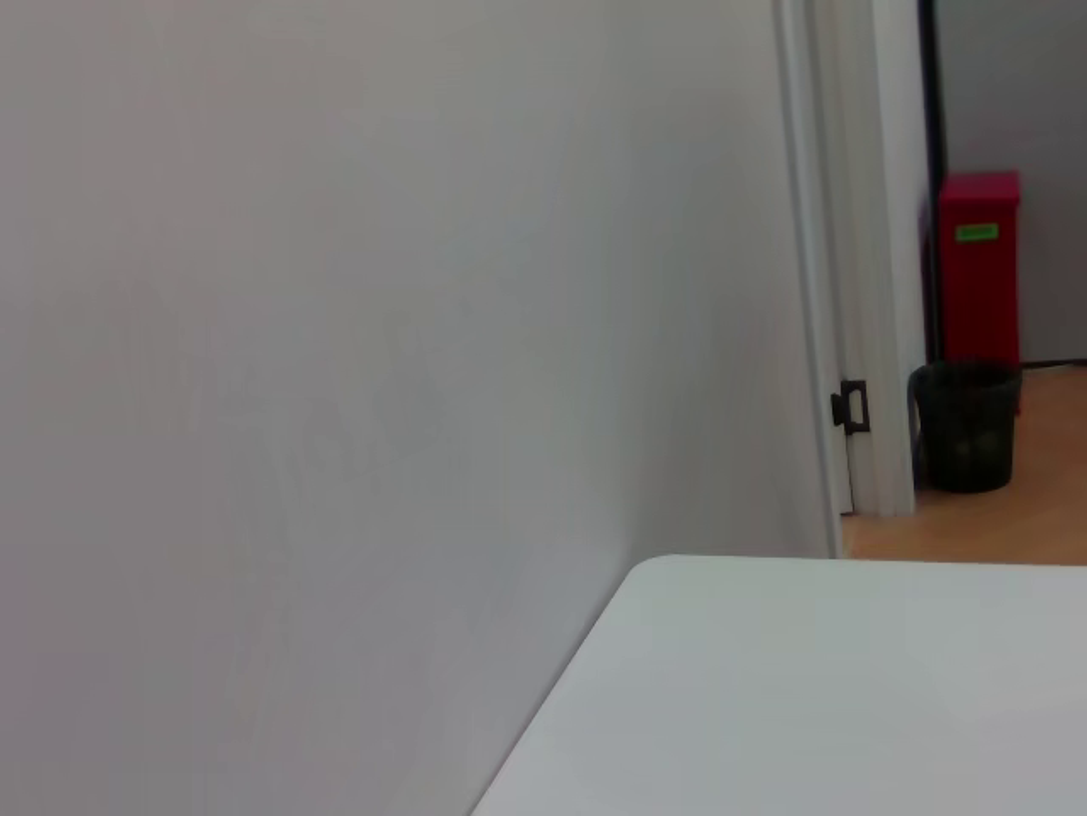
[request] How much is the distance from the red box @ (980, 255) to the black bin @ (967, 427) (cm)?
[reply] Just about 53.8 cm.
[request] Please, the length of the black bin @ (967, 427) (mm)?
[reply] Estimated 311 mm.
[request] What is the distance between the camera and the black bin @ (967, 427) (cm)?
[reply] The black bin @ (967, 427) sits about 237.2 cm away.
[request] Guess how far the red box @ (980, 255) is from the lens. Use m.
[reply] Approximately 2.654 m.
